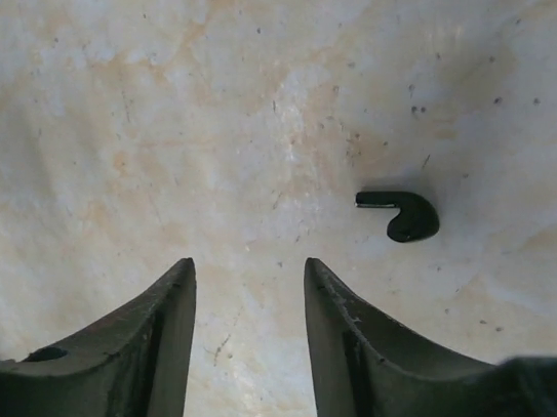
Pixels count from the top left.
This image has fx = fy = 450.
**Question:** Order the spot at [357, 353] and the spot at [189, 407] by distance to the camera: which is closest?
**Answer:** spot at [357, 353]

**Question:** What's the depth of the spot at [305, 399] in this frame in cm? Just the number.
**Answer:** 23.2

**Question:** Figure out the depth difference between the spot at [140, 261] and the closer spot at [53, 347]
(in cm) Just the number.
**Answer:** 18.8

**Question:** What is the Euclidean distance between the spot at [140, 261] and the spot at [245, 193] in cm? Just the number.
**Answer:** 10.0

**Question:** Depth reading at the spot at [10, 136] in cm? Just the number.
**Answer:** 28.6

